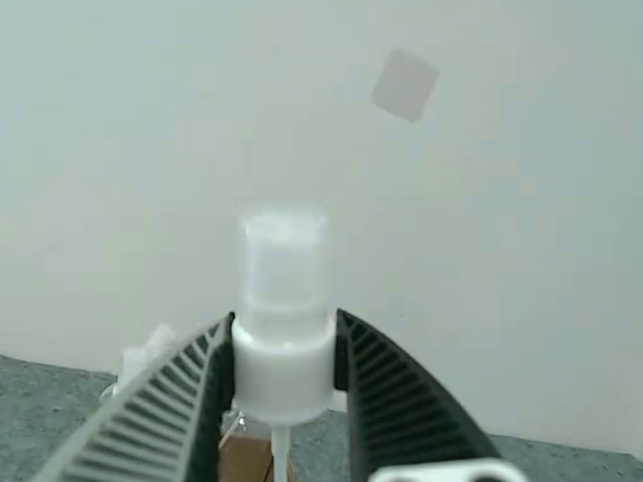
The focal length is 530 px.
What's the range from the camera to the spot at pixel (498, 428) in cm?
around 72.5cm
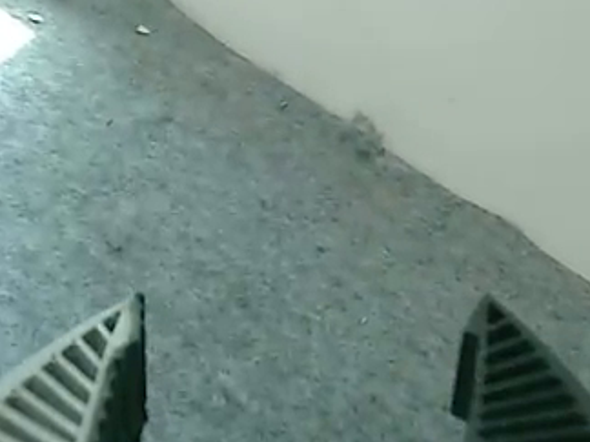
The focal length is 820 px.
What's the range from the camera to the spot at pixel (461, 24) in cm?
around 49.2cm
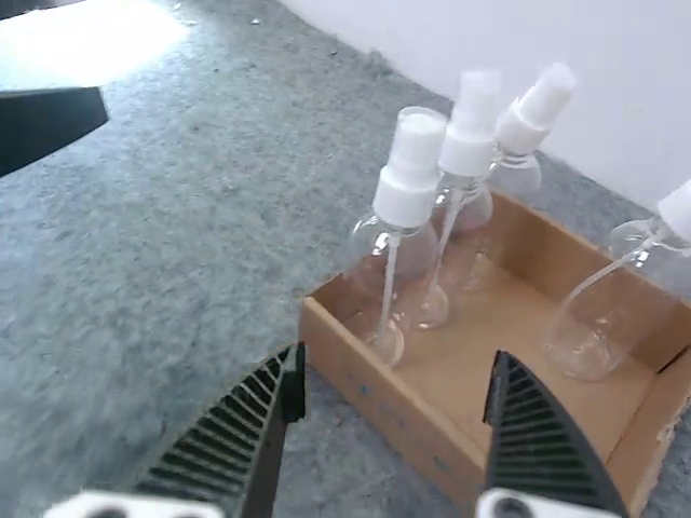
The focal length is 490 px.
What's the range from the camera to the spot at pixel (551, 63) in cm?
around 41.5cm
